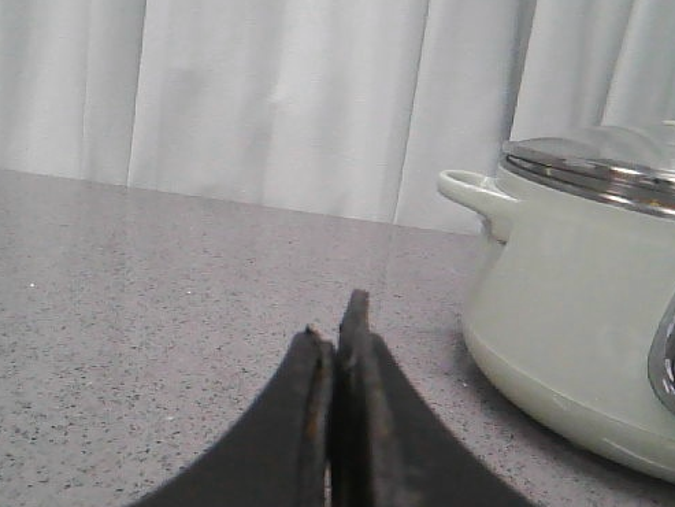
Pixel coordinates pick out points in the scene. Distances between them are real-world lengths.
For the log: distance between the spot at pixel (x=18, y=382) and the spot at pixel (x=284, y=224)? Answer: 41.3 cm
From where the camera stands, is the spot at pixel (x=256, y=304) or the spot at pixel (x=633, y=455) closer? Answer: The spot at pixel (x=633, y=455)
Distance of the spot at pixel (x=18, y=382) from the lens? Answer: 34.3 cm
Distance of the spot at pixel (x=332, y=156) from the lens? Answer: 78.5 cm
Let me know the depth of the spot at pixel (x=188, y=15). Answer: 73.4 cm
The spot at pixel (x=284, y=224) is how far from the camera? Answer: 73.2 cm
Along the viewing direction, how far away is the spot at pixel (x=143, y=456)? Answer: 29.8 cm
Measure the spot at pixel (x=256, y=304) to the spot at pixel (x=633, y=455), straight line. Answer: 26.8 cm
